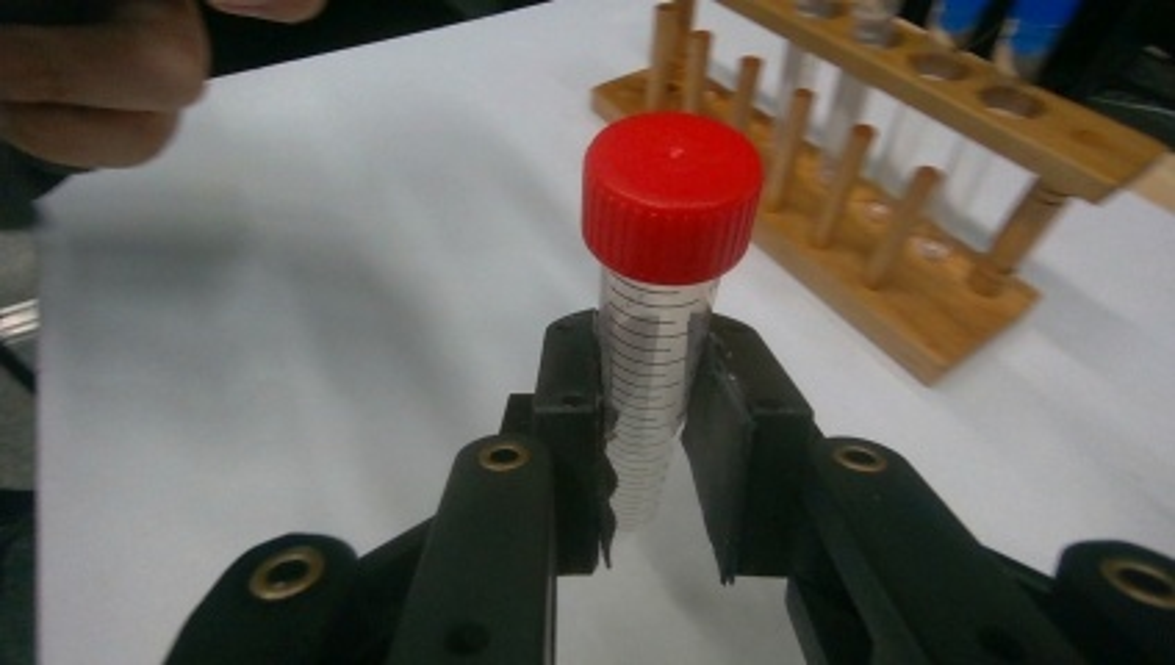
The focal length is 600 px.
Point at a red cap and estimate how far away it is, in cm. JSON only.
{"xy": [672, 164], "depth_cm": 5.7}
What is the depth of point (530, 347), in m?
0.250
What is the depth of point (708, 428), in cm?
8.7
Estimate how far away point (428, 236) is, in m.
0.291
